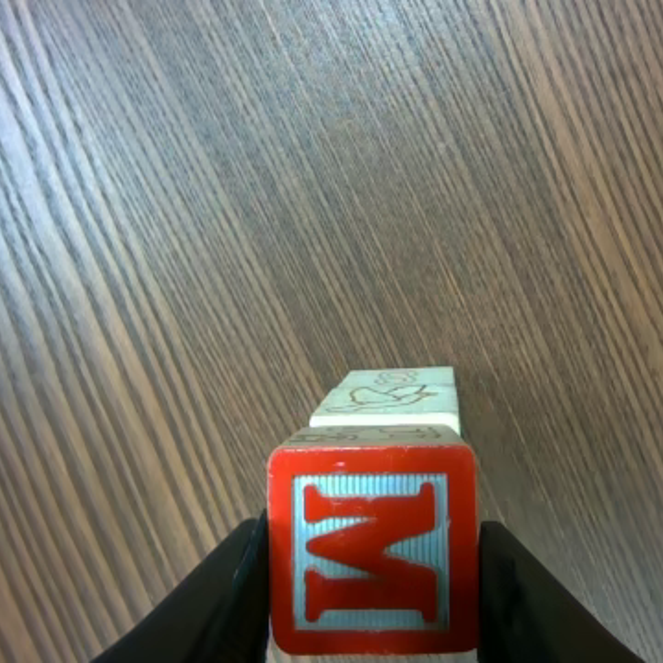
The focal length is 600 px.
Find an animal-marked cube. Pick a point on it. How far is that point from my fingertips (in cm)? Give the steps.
Where the fingertips would meet: pixel (372, 549), depth ≈ 9.5 cm
Animal-marked cube: pixel (372, 485), depth ≈ 8.6 cm
Forward = object depth - fingertip depth = 8.6 - 9.5 = -0.9 cm
Right of the fingertips ≈ 0.0 cm
Down from the fingertips ≈ -1.2 cm
Total distance = sqrt(forward^2 + right^2 + down^2) = sqrt((-0.9)^2 + 0.0^2 + (-1.2)^2) = 1.5 cm
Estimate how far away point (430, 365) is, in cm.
17.7
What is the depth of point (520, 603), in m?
0.068
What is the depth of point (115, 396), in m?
0.190
